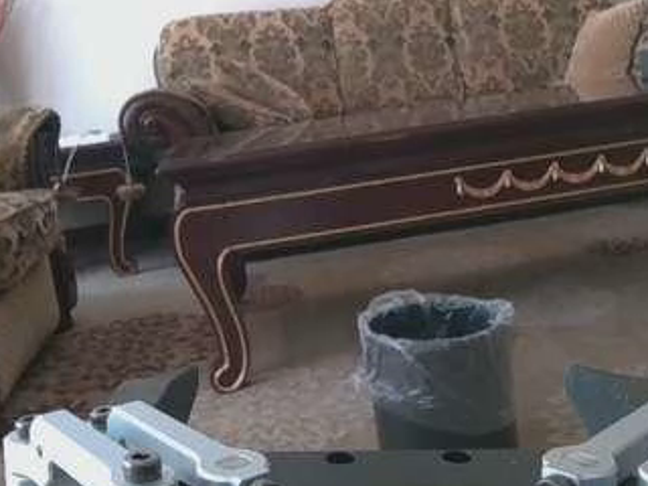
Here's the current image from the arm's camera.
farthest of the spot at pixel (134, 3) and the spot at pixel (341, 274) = the spot at pixel (134, 3)
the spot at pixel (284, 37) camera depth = 3.39 metres
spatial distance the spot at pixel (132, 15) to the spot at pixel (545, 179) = 2.47 metres
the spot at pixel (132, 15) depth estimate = 3.59 metres
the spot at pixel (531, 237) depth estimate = 2.72 metres
